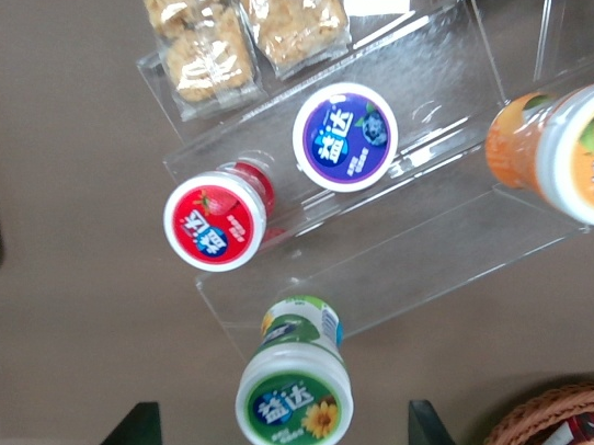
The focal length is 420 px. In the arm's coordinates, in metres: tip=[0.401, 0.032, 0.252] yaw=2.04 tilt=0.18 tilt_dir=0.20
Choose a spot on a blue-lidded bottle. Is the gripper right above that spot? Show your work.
Blue-lidded bottle: pixel (345, 136)
Where the gripper would land: (298, 348)
Gap right in the picture ≈ 0.023 m
Gap up in the picture ≈ 0.092 m
Picture right, in the arm's axes = (cos(yaw), sin(yaw)) = (cos(2.04), sin(2.04)) = (-0.452, 0.892)
Picture up, in the arm's axes = (-sin(yaw), cos(yaw)) = (-0.892, -0.452)
Move = gap right × picture right + gap up × picture up = 0.023 × (-0.452, 0.892) + 0.092 × (-0.892, -0.452) = (-0.092, -0.021) m
New position = tip + move = (0.401, 0.032) + (-0.092, -0.021) = (0.309, 0.011) m
Distance to move = √((-0.092)² + (-0.021)²) = 0.094 m
Lined up (within 0.02 m)? 0.094 ≥ 0.02, so no
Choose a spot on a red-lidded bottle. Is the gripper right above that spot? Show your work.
Red-lidded bottle: pixel (214, 218)
Where the gripper would land: (298, 348)
Gap right in the picture ≈ -0.048 m
Gap up in the picture ≈ 0.051 m
Picture right, in the arm's axes = (cos(yaw), sin(yaw)) = (cos(2.04), sin(2.04)) = (-0.452, 0.892)
Picture up, in the arm's axes = (-sin(yaw), cos(yaw)) = (-0.892, -0.452)
Move = gap right × picture right + gap up × picture up = -0.048 × (-0.452, 0.892) + 0.051 × (-0.892, -0.452) = (-0.024, -0.066) m
New position = tip + move = (0.401, 0.032) + (-0.024, -0.066) = (0.377, -0.034) m
Distance to move = √((-0.024)² + (-0.066)²) = 0.070 m
Lined up (within 0.02 m)? 0.070 ≥ 0.02, so no
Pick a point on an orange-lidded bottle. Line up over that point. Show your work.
Orange-lidded bottle: pixel (584, 150)
Where the gripper would land: (298, 348)
Gap right in the picture ≈ 0.111 m
Gap up in the picture ≈ 0.087 m
Picture right, in the arm's axes = (cos(yaw), sin(yaw)) = (cos(2.04), sin(2.04)) = (-0.452, 0.892)
Picture up, in the arm's axes = (-sin(yaw), cos(yaw)) = (-0.892, -0.452)
Move = gap right × picture right + gap up × picture up = 0.111 × (-0.452, 0.892) + 0.087 × (-0.892, -0.452) = (-0.128, 0.060) m
New position = tip + move = (0.401, 0.032) + (-0.128, 0.060) = (0.273, 0.092) m
Distance to move = √((-0.128)² + 0.060²) = 0.141 m
Lined up before moving (within 0.02 m)? 0.141 ≥ 0.02, so no
